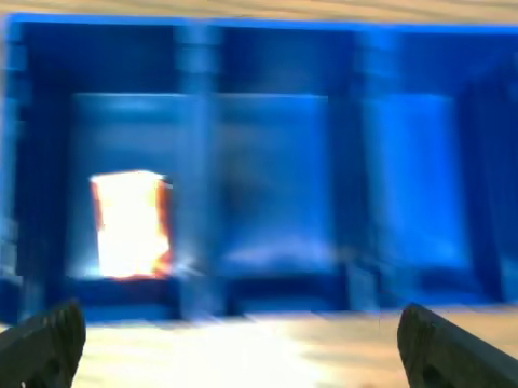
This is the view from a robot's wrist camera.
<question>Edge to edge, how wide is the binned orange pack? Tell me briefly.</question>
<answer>The physical width of the binned orange pack comes out to 0.044m.</answer>
